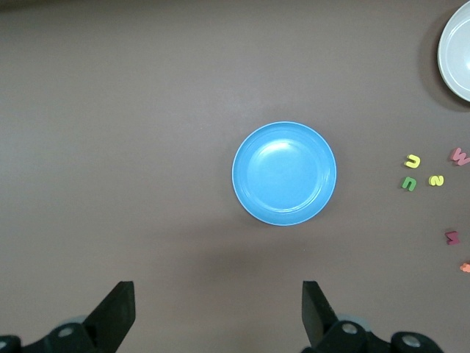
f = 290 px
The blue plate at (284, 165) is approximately 7.7 inches in width.
